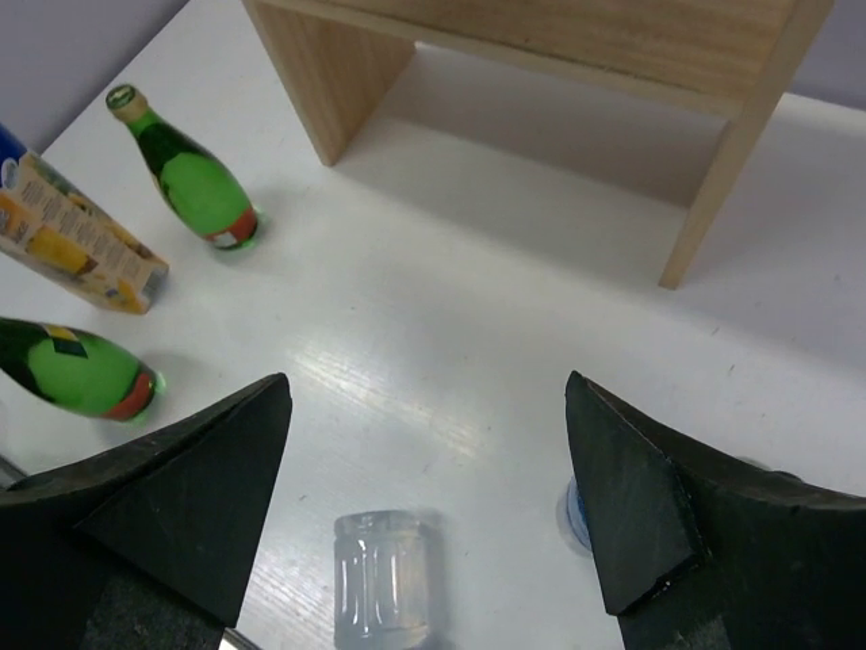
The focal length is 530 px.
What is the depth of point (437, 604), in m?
0.406
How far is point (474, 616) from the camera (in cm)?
40.0
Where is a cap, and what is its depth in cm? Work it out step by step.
Location: (125, 100)
Edge pixels: (112, 113), (139, 93)
Apparent size = sqrt((139 - 112)^2 + (113 - 93)^2) = 34 px
Physical size ≈ 2.7 cm
Depth = focal length * physical size / apparent size = 530 * 2.7 / 34 = 42.1 cm
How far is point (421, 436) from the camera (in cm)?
46.2
